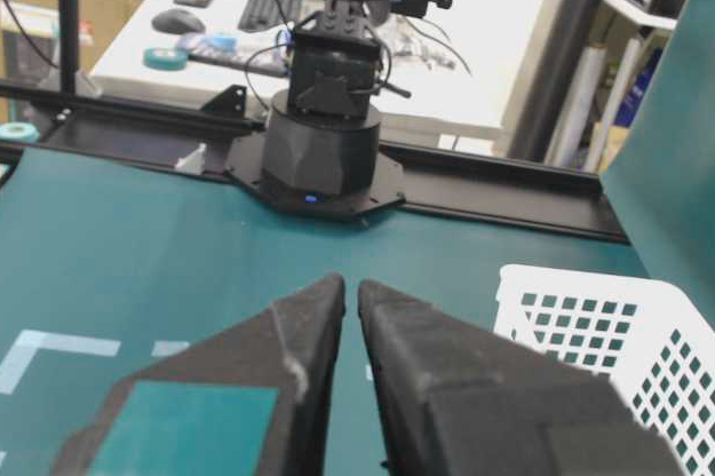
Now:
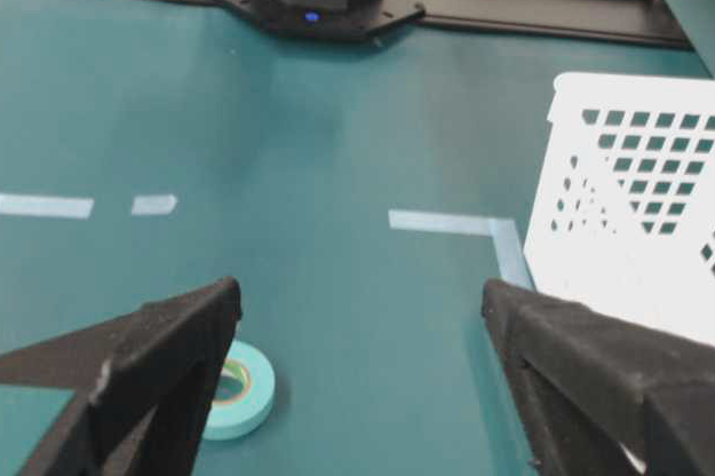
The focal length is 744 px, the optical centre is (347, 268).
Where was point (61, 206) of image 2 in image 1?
[93, 345]
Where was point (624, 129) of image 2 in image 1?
[557, 310]
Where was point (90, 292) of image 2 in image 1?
hidden
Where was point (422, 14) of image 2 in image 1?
[403, 201]
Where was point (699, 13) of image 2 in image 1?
[635, 214]
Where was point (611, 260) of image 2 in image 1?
hidden
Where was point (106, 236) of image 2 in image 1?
[130, 372]
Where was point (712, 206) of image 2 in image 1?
[631, 376]
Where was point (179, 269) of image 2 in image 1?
hidden
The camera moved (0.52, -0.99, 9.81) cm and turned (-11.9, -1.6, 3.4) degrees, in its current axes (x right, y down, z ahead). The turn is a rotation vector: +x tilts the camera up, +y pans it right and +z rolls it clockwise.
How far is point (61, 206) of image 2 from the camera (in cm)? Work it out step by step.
Match in image 1: (93, 345)
Lens distortion: small
Without the rotation = (93, 345) rotated by (11.9, 1.6, -3.4) degrees = (117, 204)
Shift in x = 117 - 61 = 56 px
Pixels from centre = 117 - 347 = -230 px
Depth = (focal length * move right - pixels from centre * move ahead) / shift = (744 * 0.52 - (-230) * 9.81) / 56 = (386.88 - (-2256.3)) / 56 = 2643.18 / 56 = 47.2 cm
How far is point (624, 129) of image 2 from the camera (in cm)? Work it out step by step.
Match in image 1: (557, 310)
Lens distortion: small
Without the rotation = (557, 310) rotated by (11.9, 1.6, -3.4) degrees = (580, 141)
Shift in x = 580 - 624 = -44 px
Pixels from centre = 580 - 347 = 233 px
Depth = (focal length * move right - pixels from centre * move ahead) / shift = (744 * 0.52 - 233 * 9.81) / (-44) = (386.88 - 2285.73) / (-44) = -1898.85 / (-44) = 43.2 cm
